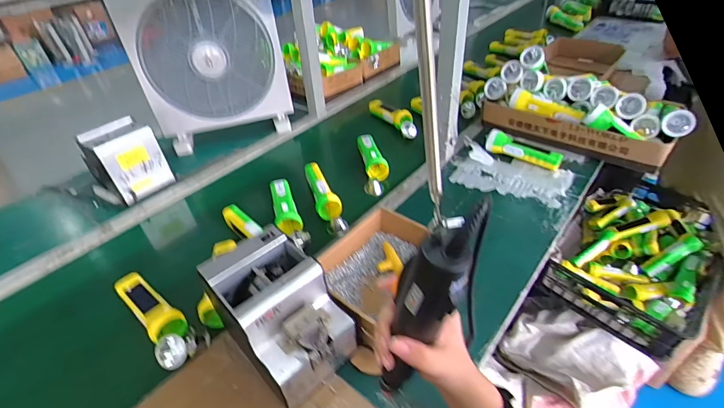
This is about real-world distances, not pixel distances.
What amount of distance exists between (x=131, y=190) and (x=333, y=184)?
0.575 metres

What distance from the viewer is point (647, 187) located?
1.245 meters

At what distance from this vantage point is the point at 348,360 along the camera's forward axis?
0.533 metres

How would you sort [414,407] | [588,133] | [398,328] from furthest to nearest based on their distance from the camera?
1. [588,133]
2. [414,407]
3. [398,328]

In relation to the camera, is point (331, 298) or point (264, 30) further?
point (264, 30)

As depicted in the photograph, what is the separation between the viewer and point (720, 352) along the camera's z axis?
1146 mm

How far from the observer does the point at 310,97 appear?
1100mm

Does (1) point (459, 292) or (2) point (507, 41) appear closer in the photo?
(1) point (459, 292)

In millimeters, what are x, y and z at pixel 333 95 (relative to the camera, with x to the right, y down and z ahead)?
(-87, -337, 1153)

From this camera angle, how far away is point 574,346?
43.12 inches

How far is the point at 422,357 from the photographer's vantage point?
304 millimetres

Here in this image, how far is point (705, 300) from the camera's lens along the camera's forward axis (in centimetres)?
106.0

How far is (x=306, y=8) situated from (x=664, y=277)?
1305 millimetres

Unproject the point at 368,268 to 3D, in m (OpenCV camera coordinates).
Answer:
(0.012, 0.115, 0.658)

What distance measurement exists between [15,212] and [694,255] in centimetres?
173.3

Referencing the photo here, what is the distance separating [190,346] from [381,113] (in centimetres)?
76.1

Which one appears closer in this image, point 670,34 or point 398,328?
point 398,328

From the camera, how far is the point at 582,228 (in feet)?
4.015

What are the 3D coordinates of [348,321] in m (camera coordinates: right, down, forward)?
(-0.018, 0.159, 0.501)

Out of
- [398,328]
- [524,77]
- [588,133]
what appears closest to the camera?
[398,328]

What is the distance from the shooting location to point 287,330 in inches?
18.50

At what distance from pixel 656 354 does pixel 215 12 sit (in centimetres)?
139.1

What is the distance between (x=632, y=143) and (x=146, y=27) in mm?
1112
